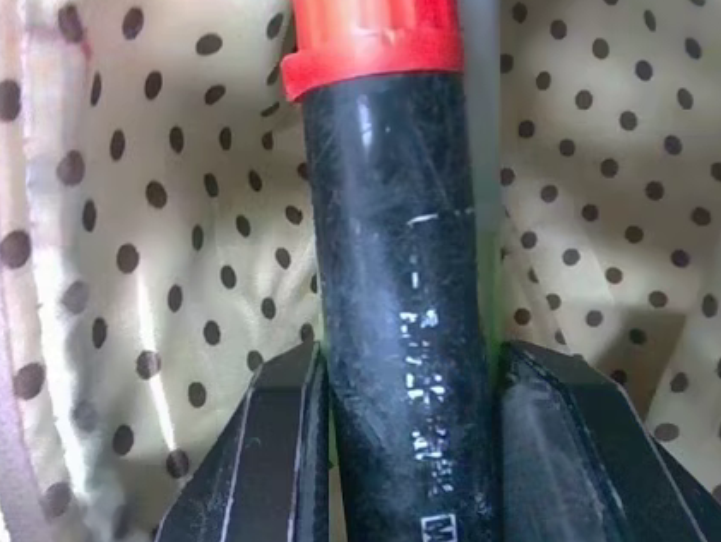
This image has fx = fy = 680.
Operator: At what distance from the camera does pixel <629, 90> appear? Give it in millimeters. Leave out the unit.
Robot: 132
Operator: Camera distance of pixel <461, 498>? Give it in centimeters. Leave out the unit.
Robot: 8.0
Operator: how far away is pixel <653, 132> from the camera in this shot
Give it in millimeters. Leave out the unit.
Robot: 132
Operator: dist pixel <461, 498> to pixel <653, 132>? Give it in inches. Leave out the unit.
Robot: 3.4
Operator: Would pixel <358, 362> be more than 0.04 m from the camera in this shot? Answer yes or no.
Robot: yes
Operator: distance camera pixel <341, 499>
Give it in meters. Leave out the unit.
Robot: 0.093
